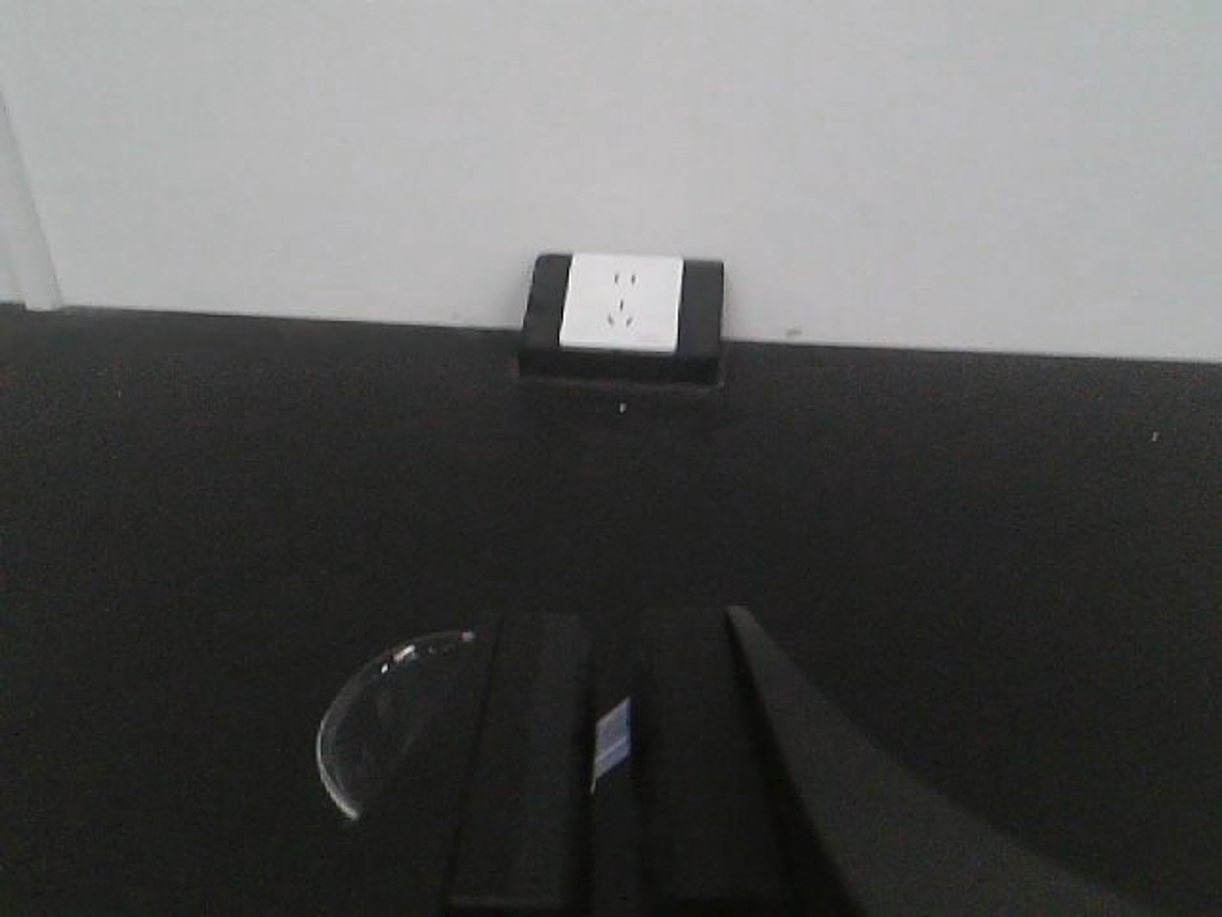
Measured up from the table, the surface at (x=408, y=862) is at 25cm.
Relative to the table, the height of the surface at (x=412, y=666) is 10cm.
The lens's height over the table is 31cm.
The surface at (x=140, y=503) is 0cm above the table.
